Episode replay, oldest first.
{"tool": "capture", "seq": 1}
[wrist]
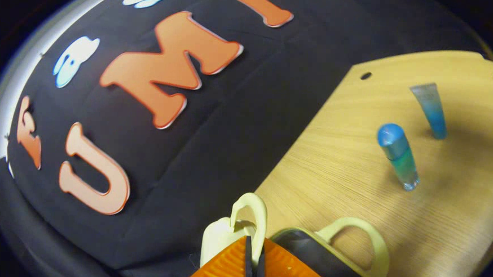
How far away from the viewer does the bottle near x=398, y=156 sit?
Approximately 17.4 centimetres.

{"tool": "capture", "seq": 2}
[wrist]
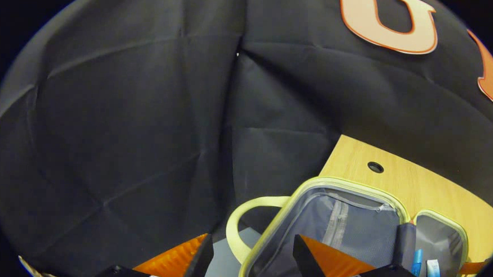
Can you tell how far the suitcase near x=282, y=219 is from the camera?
Approximately 23.0 centimetres.

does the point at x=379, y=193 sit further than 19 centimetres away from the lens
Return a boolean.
True

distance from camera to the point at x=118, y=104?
Approximately 36.9 centimetres.

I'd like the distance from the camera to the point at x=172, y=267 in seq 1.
Approximately 55.6 centimetres.

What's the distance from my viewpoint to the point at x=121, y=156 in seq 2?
Approximately 41.3 centimetres.

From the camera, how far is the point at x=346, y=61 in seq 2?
Approximately 42.4 centimetres.

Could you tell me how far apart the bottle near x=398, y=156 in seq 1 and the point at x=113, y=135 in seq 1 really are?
Approximately 69.0 centimetres.

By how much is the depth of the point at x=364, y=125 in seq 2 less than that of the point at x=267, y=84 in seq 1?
10.8 centimetres.

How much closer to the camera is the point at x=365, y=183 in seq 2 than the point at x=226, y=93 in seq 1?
18.5 centimetres.

